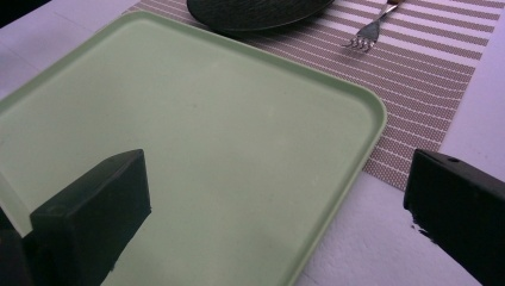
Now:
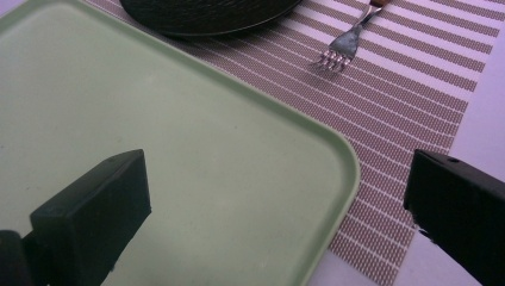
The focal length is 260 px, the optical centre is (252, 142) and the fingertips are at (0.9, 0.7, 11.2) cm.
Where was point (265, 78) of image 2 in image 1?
[305, 60]
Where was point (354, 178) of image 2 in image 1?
[381, 122]
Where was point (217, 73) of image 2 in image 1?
[268, 55]
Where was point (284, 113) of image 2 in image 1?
[323, 80]
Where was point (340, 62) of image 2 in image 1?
[367, 44]
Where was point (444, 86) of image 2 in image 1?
[454, 57]
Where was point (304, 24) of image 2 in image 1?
[333, 21]
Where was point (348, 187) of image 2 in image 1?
[378, 127]
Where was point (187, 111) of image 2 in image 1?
[245, 84]
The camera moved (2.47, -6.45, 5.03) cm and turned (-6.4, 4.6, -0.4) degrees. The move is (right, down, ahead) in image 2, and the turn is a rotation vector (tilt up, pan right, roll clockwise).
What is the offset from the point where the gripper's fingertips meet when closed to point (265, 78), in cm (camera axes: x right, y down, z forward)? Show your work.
In image 1: (305, 60)
Lens distortion: small
Without the rotation = (305, 60) rotated by (6.4, -4.6, 0.4) degrees = (286, 28)
Parallax in y = 28 - 78 = -50 px
Pixels from centre = 28 - 142 = -114 px
Depth = (focal length × move down - pixels from centre × move ahead) / parallax = (260 × (-6.45) - (-114) × 5.03) / (-50) = (-1677 - (-573.42)) / (-50) = -1103.58 / (-50) = 22.1 cm
Right of the camera = (x - centre x) × depth / focal length = (265 - 252) × 22.1 / 260 = 1.1 cm
Down from the camera = (y - centre y) × depth / focal length = (78 - 142) × 22.1 / 260 = -5.4 cm
From the fingertips = (right, down, depth) - fingertips = (1.1, -5.4, 22.1) - (0.9, 0.7, 11.2) = (0.2, -6.1, 10.9) cm
Between the fingers? no
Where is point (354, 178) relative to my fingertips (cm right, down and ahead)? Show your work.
In image 1: (381, 122)
Lens distortion: small
Without the rotation = (381, 122) rotated by (6.4, -4.6, 0.4) degrees = (358, 94)
Parallax in y = 94 - 178 = -84 px
Pixels from centre = 94 - 142 = -48 px
Depth = (focal length × move down - pixels from centre × move ahead) / parallax = (260 × (-6.45) - (-48) × 5.03) / (-84) = (-1677 - (-241.44)) / (-84) = -1435.56 / (-84) = 17.1 cm
Right of the camera = (x - centre x) × depth / focal length = (354 - 252) × 17.1 / 260 = 6.7 cm
Down from the camera = (y - centre y) × depth / focal length = (178 - 142) × 17.1 / 260 = 2.4 cm
From the fingertips = (right, down, depth) - fingertips = (6.7, 2.4, 17.1) - (0.9, 0.7, 11.2) = (5.8, 1.7, 5.9) cm
Between the fingers? no
